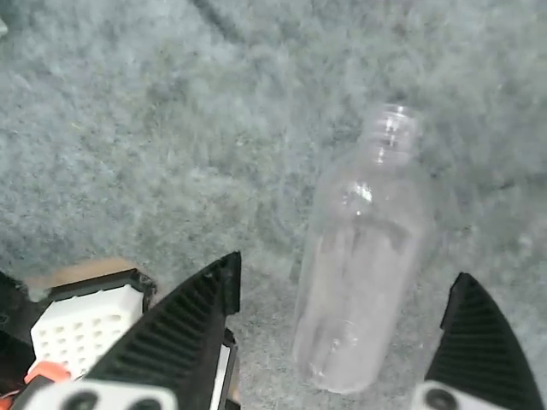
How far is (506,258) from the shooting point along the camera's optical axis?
16.8 centimetres

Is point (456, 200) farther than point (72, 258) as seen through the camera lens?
No

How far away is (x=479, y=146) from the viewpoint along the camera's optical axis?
0.476 ft

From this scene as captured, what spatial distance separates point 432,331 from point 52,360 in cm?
19.1

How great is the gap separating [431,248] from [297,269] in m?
0.060

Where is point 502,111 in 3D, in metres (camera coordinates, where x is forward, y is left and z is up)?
(0.138, -0.079, 0.034)

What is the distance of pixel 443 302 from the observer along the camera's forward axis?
0.600 feet

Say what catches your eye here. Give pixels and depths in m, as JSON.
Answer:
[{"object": "capless bottle", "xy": [376, 196], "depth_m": 0.155}]

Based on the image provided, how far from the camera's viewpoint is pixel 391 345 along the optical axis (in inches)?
7.91

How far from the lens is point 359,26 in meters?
0.129

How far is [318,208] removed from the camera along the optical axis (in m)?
0.163

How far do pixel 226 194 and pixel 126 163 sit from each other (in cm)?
4.3

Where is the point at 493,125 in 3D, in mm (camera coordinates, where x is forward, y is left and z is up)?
(141, -77, 29)

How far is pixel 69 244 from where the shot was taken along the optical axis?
0.608 feet

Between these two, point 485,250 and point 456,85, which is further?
point 485,250

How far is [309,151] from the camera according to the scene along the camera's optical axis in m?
0.152

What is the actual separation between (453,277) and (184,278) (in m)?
0.127

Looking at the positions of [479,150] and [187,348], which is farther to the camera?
[479,150]
